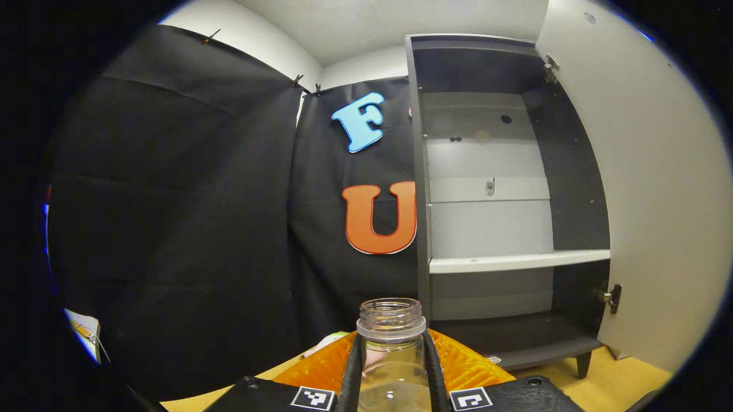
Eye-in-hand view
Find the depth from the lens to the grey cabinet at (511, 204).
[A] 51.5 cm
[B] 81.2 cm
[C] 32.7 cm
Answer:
A
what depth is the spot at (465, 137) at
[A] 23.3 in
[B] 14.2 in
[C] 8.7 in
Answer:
A
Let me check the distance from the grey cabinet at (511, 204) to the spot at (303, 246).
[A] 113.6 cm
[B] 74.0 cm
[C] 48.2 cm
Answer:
B
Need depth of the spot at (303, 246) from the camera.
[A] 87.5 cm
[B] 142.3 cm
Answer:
A
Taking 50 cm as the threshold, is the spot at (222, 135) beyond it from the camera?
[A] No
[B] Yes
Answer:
B
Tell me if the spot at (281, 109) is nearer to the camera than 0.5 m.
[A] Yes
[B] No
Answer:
B
